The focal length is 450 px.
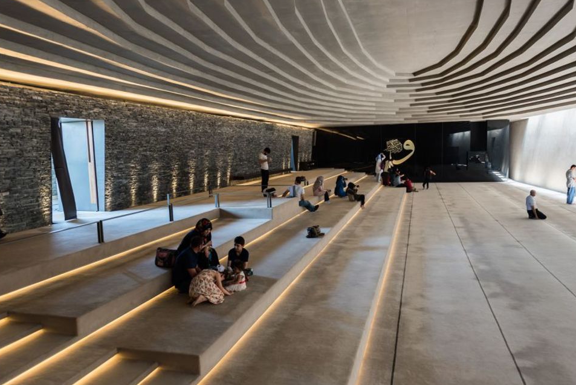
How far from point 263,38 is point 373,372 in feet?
18.9

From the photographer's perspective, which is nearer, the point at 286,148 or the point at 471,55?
the point at 471,55

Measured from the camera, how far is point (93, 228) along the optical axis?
767cm

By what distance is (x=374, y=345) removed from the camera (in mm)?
4880

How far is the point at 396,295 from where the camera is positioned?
21.8 feet

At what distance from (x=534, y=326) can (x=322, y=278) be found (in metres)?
2.80

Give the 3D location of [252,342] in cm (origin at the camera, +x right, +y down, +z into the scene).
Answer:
(-35, 150, 442)

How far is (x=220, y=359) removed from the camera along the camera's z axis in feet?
13.2

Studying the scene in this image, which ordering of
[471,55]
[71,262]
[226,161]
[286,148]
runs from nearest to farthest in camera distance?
[71,262] → [471,55] → [226,161] → [286,148]

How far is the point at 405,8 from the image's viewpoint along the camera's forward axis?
7027mm

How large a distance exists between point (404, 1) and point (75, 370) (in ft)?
20.7

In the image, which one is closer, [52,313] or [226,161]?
[52,313]

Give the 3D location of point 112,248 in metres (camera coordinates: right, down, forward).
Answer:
(-2.48, 0.79, 6.27)

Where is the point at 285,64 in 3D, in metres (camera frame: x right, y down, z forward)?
(-0.05, -2.82, 9.88)

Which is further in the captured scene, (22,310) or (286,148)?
(286,148)

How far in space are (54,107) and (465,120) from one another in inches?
896

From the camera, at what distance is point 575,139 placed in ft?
60.9

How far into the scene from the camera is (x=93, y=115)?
31.5 ft

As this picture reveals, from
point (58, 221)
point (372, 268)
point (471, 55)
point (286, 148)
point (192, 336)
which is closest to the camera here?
point (192, 336)

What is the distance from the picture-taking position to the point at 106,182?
33.3 ft

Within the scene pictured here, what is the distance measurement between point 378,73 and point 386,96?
3976mm

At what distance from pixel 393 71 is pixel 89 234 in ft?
30.5

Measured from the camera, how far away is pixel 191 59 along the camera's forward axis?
311 inches
